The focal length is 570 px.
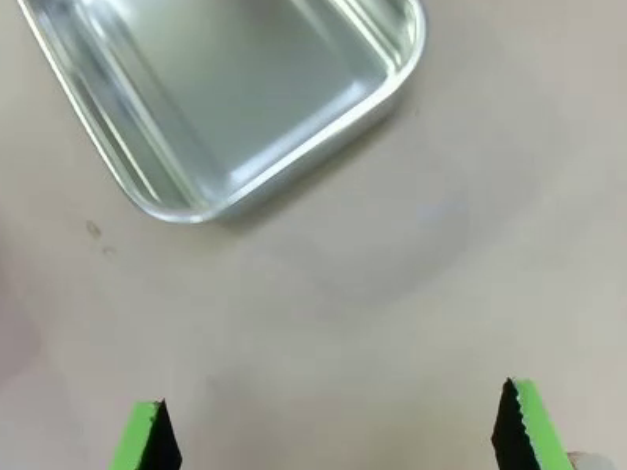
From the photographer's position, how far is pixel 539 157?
234mm

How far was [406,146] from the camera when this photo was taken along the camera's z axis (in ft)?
0.796

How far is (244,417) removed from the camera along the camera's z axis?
239 mm

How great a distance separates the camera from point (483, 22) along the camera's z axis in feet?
0.799

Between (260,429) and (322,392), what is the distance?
3.3cm

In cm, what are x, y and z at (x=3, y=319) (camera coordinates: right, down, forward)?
(-15.9, 4.3, 26.2)

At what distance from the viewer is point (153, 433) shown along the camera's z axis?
0.123 meters

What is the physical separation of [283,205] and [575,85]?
0.472 feet

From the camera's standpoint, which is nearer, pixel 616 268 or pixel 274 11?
pixel 616 268

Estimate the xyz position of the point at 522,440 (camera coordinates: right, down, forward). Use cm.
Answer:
(4.7, 4.5, 11.5)

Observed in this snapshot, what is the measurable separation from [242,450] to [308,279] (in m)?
0.082

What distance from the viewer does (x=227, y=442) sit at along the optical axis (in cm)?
23.9

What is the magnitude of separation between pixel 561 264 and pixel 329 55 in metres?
0.137

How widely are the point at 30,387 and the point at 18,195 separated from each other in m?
0.099

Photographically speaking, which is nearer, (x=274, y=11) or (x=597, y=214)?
(x=597, y=214)

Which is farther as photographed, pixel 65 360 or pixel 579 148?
pixel 65 360

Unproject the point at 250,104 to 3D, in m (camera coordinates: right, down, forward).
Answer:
(-0.028, -0.059, 0.252)

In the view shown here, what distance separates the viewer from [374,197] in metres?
0.242

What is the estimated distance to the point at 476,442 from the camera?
0.736 feet

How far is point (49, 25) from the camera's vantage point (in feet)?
0.735

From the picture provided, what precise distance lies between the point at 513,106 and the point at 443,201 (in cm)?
5.4
